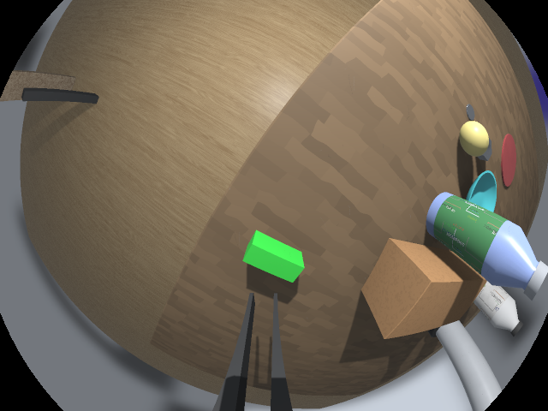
[request] The bowl at (x=478, y=191) closer than the box at (x=419, y=288)?
[reply] no
[request] Does the camera see the ball at (x=467, y=139) from a shorter distance than the spot at (x=194, y=65)?
[reply] yes
[request] what depth is the block at (x=274, y=257) at
(in millimetres) Reply in plain English.
[reply] The camera is 152 millimetres from the block at (x=274, y=257).
[request] Which is the far one, the spot at (x=236, y=201) or the spot at (x=359, y=340)? Reply in plain English.
[reply] I'd go with the spot at (x=359, y=340).
[request] Please identify which of the bottle at (x=464, y=237) and the spot at (x=180, y=341) is nearest the camera. Reply in plain English.
[reply] It's the bottle at (x=464, y=237).
[request] The spot at (x=306, y=108) and the spot at (x=140, y=294): how much farther off is the second one, in millimetres? Reply in plain English.
[reply] By about 1070 millimetres.
